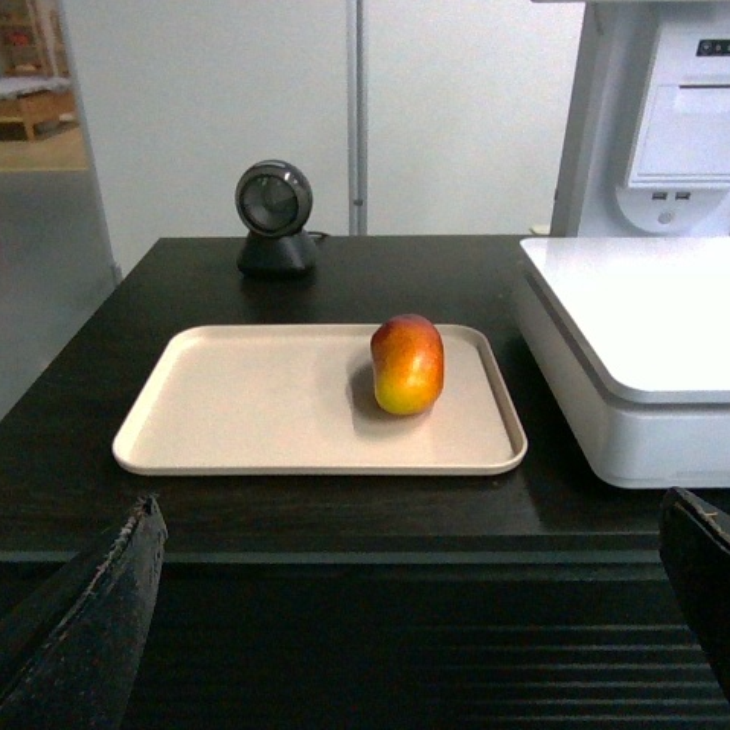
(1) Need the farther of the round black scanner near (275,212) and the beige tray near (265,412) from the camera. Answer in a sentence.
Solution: That would be the round black scanner.
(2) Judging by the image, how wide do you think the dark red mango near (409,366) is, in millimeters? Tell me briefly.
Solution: Around 56 mm across.
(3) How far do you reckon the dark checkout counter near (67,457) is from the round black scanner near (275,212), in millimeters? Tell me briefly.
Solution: Straight line: 397 mm.
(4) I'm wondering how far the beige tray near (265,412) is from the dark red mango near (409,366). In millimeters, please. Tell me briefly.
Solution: Straight line: 124 mm.
